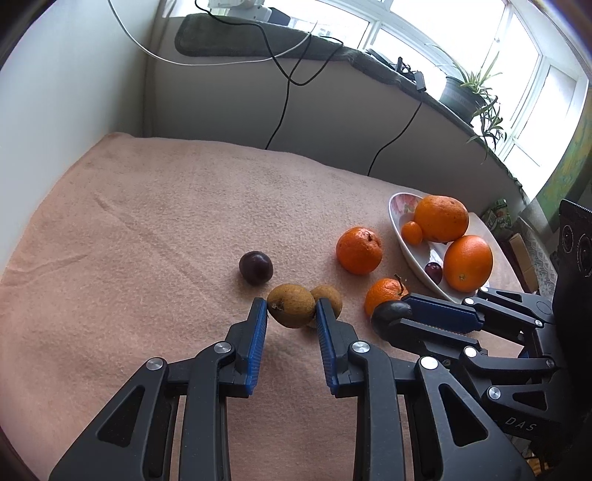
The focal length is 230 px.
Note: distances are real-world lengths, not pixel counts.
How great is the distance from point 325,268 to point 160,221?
0.143 meters

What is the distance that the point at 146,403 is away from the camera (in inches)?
1.79

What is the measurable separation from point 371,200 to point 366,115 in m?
0.232

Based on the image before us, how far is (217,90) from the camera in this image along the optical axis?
319mm

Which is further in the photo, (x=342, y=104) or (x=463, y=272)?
(x=342, y=104)

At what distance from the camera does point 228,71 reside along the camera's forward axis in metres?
0.296

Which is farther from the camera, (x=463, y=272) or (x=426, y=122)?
(x=426, y=122)

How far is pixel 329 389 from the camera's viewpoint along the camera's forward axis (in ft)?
0.393

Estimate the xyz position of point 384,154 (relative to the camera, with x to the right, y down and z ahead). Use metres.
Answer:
(0.214, -0.212, 0.463)

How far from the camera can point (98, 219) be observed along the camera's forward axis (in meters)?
0.142

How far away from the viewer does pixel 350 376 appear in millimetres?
68

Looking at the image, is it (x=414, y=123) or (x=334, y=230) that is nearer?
(x=334, y=230)

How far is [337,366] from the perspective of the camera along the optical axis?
7.2 cm

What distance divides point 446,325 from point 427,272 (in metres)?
0.105

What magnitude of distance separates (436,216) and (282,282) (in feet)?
0.616

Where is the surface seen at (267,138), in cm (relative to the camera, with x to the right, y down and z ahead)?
(-4.7, -20.9, 40.6)

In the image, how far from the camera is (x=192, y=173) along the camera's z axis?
21.4 centimetres
